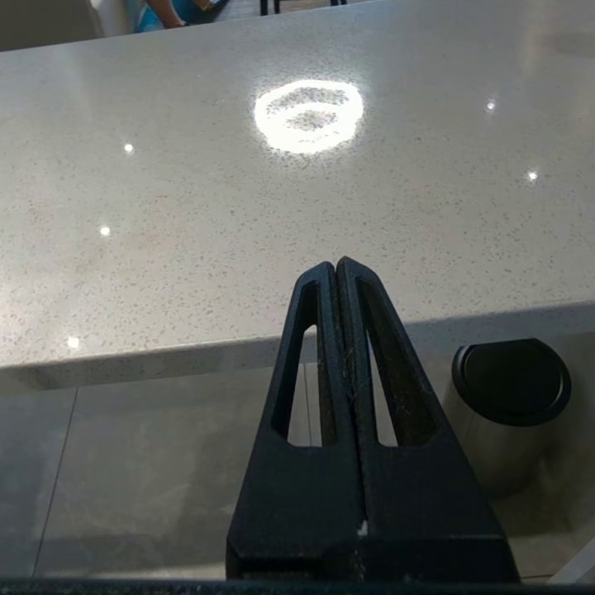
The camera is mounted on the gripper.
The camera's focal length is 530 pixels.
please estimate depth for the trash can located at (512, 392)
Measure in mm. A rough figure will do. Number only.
912
